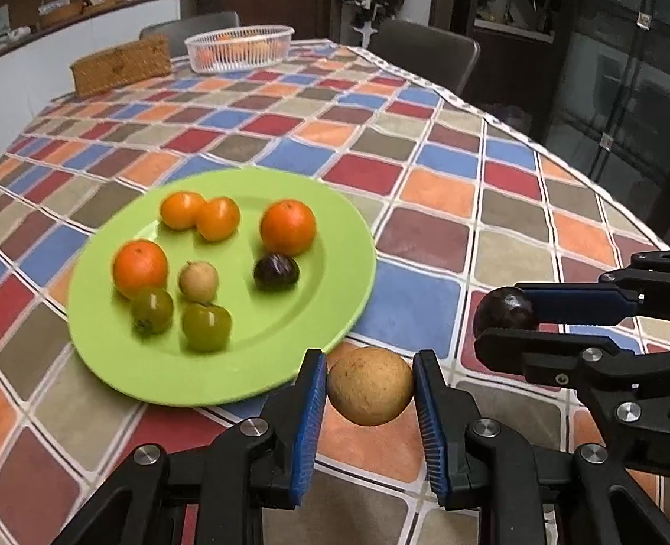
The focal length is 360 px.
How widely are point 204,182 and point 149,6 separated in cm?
171.2

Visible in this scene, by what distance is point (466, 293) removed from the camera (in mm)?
236

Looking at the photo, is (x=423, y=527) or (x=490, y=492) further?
(x=423, y=527)

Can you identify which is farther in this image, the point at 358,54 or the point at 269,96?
the point at 358,54

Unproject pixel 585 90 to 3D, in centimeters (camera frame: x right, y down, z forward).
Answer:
(91.2, -68.0, 98.5)

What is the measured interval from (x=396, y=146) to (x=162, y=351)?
32.9 centimetres

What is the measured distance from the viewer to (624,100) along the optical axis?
2.793 feet

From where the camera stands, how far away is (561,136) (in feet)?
3.845

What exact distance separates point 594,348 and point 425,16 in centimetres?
204.8

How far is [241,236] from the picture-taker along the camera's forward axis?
26.8 cm

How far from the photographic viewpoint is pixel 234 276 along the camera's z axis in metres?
0.239

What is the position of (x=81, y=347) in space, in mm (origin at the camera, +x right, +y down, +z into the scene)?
(-150, 44, 174)

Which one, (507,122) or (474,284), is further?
(507,122)

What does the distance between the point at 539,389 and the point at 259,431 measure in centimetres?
17.2

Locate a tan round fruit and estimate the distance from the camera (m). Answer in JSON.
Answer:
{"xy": [371, 385], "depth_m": 0.109}

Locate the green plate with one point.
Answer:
[315, 339]

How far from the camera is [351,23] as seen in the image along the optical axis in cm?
183.4

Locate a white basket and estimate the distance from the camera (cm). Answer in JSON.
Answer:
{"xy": [239, 48], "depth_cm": 62.9}

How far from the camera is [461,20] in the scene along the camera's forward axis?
1.498 metres

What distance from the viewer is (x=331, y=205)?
0.274 meters
